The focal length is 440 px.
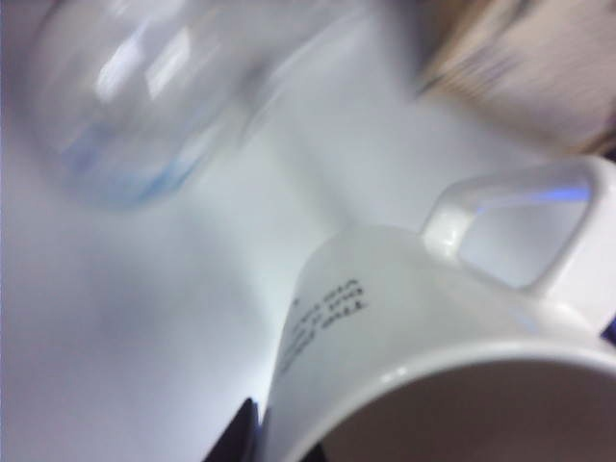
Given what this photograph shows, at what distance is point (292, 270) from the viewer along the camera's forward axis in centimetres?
29.2

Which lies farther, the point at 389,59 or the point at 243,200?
the point at 389,59

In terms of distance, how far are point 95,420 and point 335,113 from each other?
254 mm

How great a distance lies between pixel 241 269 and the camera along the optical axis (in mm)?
278

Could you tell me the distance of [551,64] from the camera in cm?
34.7

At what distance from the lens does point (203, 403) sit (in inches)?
9.83

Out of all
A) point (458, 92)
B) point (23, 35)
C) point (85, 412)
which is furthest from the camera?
point (458, 92)

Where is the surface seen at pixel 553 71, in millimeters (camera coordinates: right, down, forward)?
(190, -128, 351)

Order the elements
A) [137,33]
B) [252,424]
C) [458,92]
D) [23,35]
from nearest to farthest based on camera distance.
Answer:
[252,424], [137,33], [23,35], [458,92]

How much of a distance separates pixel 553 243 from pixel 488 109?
5.48 inches

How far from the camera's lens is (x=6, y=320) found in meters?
0.221

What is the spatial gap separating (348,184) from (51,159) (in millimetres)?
191

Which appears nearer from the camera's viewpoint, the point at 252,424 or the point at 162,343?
the point at 252,424

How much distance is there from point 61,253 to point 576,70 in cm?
38.9

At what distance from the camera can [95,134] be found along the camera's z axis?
19.7 centimetres

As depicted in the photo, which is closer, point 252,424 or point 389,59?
point 252,424

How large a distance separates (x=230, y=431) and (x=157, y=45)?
6.16 inches

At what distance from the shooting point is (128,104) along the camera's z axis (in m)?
0.190

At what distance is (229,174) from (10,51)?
14.0cm

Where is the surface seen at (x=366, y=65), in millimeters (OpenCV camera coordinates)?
(41, -137, 360)

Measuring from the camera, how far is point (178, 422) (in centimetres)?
24.2

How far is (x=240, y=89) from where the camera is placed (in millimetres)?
306

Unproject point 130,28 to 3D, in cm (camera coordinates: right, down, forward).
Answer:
(-7.2, -7.9, 17.1)
